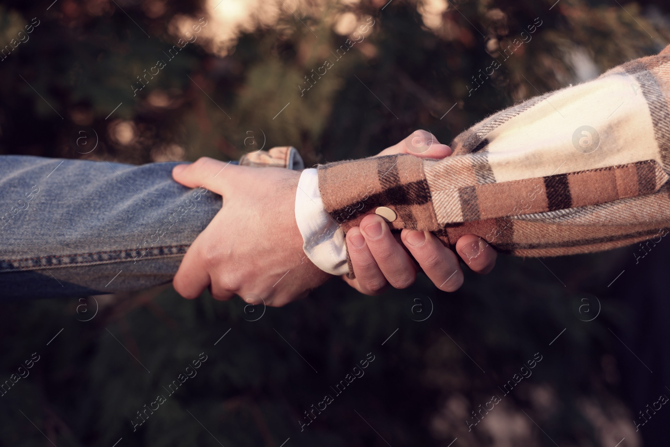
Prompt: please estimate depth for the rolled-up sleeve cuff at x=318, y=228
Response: 18 inches

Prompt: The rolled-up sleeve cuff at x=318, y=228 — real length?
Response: 4 inches

